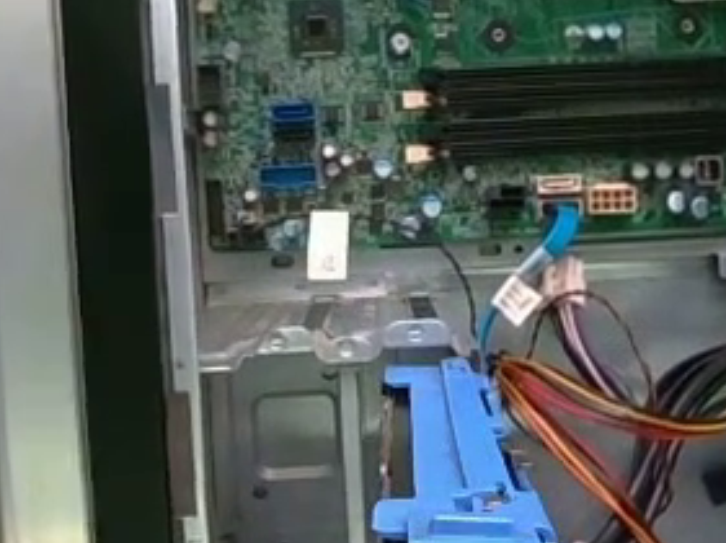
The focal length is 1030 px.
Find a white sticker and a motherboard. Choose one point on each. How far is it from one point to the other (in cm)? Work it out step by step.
White sticker: at (331, 223), depth ≈ 34.9 cm
Motherboard: at (476, 16), depth ≈ 40.2 cm
Difference in the image plane ≈ 9.6 cm
Depth difference = 40.2 - 34.9 = 5.3 cm
Straight-line distance = sqrt(difference in the image plane^2 + depth difference^2) = sqrt(9.6^2 + 5.3^2) = 11.0 cm
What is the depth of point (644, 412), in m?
0.349
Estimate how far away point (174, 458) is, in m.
0.253
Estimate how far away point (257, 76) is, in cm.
40.1
